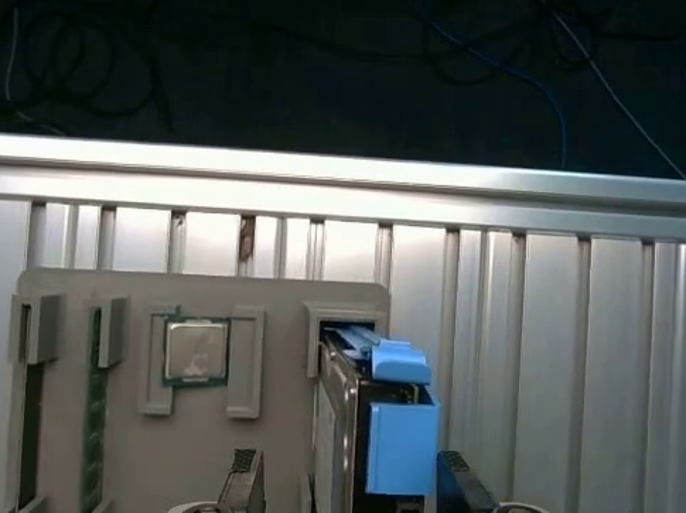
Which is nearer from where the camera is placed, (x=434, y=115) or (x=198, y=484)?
(x=198, y=484)

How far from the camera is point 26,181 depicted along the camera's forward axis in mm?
308

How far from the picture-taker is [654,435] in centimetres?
33.5

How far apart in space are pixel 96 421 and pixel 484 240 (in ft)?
0.777

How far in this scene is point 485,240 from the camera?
332 millimetres

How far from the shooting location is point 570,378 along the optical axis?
333 millimetres

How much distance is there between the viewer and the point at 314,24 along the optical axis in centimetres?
114.5

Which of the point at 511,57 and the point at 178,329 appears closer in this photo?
the point at 178,329

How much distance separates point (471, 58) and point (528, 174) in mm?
930

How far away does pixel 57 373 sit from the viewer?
0.298m

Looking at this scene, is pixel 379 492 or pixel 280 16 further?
pixel 280 16

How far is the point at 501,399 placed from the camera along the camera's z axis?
32.9 centimetres

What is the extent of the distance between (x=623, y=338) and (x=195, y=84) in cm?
99.9

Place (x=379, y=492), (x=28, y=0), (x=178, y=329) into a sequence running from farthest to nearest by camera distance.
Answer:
(x=28, y=0), (x=178, y=329), (x=379, y=492)

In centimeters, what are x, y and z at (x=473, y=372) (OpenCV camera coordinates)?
(7.5, 6.7, 32.8)

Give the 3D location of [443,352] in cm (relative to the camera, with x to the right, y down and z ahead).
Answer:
(5.8, 5.6, 32.6)

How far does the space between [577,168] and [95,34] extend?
103.5 centimetres

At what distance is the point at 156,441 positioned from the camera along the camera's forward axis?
0.990 feet

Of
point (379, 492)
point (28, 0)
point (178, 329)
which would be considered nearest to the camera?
point (379, 492)

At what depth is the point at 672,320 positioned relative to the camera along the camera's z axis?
339 millimetres

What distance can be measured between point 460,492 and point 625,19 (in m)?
1.338

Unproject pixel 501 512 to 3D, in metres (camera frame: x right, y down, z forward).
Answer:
(0.031, 0.050, 0.110)

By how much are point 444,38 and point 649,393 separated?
0.989 m
